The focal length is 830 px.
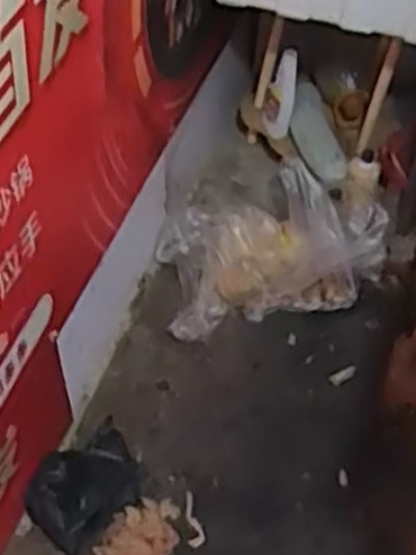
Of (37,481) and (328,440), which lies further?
(328,440)

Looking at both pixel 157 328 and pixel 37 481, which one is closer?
pixel 37 481

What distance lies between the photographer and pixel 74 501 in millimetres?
1438

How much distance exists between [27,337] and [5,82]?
42.4 centimetres

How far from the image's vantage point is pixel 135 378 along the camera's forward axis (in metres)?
1.672

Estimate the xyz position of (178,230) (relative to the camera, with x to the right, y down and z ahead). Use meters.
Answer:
(-0.063, -0.099, 1.809)

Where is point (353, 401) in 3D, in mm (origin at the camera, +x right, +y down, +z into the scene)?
(296, 253, 1672)

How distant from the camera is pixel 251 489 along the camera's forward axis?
5.026 ft

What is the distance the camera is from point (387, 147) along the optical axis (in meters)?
1.957

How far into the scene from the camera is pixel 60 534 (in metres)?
1.420

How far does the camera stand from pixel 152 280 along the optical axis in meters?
1.836

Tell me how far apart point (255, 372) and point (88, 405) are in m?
0.341

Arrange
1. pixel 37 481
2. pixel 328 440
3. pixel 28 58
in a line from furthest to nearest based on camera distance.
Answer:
pixel 328 440
pixel 37 481
pixel 28 58

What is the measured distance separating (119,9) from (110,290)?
60.9 cm

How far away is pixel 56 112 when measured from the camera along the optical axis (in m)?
1.199

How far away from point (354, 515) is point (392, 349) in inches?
14.59

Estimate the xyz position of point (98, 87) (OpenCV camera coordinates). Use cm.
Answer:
(-17.1, -29.8, 133.7)

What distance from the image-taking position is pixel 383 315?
1790 millimetres

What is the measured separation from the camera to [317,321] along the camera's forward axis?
1.791m

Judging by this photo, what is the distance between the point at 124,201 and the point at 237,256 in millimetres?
304

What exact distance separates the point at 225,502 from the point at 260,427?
173 millimetres

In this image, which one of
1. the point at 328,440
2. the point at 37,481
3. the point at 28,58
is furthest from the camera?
the point at 328,440

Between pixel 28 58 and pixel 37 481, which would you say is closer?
pixel 28 58
